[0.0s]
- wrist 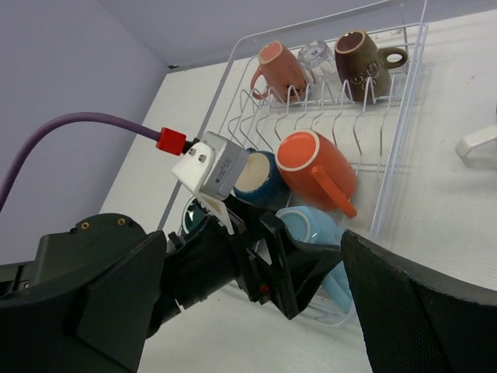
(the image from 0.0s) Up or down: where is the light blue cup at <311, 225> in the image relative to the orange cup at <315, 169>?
Down.
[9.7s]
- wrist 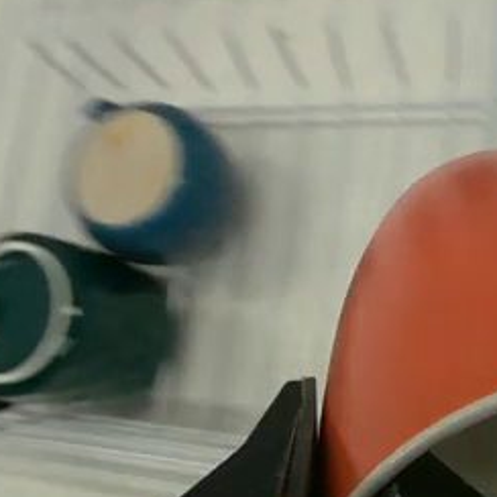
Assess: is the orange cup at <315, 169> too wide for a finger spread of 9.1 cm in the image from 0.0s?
No.
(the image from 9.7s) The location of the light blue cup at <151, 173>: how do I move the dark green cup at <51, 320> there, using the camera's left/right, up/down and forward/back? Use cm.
4.0 cm to the right; 7.1 cm up; 2.6 cm forward.
